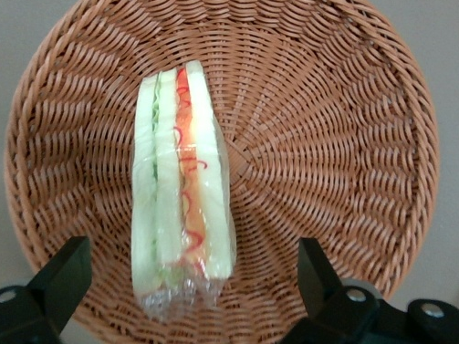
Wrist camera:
By my estimate, the sandwich at (180,189) is 18.6 cm from the camera.
In the gripper's camera frame, the direction toward the sandwich at (180,189) is up.
Compared with the jaws, the sandwich at (180,189) is off to the left.
